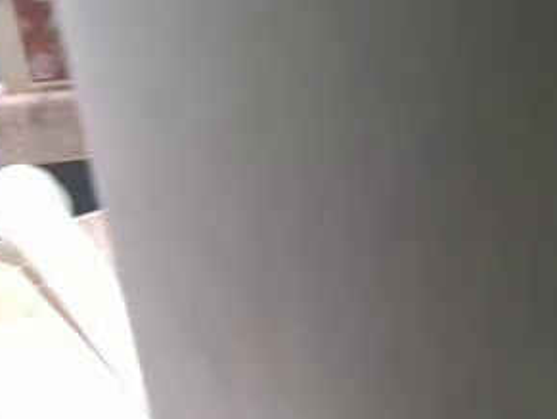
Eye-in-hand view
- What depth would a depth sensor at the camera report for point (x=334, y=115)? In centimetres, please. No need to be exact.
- Somewhere near 5 cm.
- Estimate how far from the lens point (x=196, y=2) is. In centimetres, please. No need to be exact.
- Roughly 5 cm.
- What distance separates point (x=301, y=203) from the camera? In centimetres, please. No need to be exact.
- It's about 5 cm away.
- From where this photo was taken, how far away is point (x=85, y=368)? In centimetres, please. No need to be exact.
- Around 41 cm.
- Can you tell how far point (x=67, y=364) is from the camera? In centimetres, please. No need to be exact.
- It's roughly 41 cm from the lens.
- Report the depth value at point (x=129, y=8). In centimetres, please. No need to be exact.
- I'd estimate 6 cm.
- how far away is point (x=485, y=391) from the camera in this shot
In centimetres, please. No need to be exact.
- Roughly 5 cm.
